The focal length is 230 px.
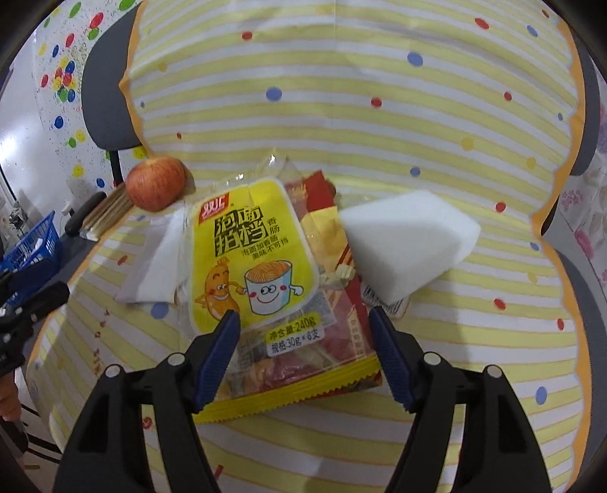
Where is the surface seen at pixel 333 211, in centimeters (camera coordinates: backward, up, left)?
(-15.3, 3.0, -2.0)

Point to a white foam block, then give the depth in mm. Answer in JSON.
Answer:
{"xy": [402, 239], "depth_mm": 134}

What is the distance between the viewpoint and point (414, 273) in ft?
0.417

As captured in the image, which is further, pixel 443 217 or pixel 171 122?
pixel 171 122

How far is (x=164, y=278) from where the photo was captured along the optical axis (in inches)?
6.45

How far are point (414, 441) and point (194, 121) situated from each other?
309 mm

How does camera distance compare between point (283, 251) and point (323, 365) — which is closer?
point (323, 365)

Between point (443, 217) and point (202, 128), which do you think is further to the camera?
point (202, 128)

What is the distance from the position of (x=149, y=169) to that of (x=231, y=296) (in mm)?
216

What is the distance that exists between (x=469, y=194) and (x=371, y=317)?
0.684 ft

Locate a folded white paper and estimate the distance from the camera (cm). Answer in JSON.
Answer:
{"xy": [159, 266], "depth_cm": 17.4}

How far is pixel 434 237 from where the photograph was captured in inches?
5.41

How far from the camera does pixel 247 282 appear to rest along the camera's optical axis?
0.129 meters

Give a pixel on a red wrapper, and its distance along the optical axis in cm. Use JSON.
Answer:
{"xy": [323, 190], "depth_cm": 17.5}

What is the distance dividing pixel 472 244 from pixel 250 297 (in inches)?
6.57

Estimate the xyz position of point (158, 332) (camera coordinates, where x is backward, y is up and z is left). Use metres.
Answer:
(-0.130, -0.051, 0.097)

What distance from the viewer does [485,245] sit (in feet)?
0.577

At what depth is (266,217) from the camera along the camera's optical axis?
6.22 inches

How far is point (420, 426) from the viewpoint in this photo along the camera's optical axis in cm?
4.4

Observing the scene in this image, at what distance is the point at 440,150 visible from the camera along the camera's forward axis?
18.3 centimetres

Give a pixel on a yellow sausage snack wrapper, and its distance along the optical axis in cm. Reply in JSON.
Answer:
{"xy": [254, 258], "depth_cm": 13.8}
